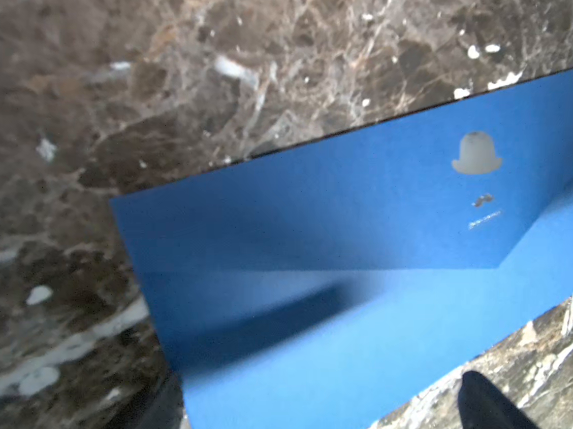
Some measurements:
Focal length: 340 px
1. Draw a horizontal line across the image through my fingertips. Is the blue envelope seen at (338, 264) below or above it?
The blue envelope seen at (338, 264) appears above the fingertips in the image.
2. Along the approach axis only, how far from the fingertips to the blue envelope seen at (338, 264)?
26 mm along the approach axis.
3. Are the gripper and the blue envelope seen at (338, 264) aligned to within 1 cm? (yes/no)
No
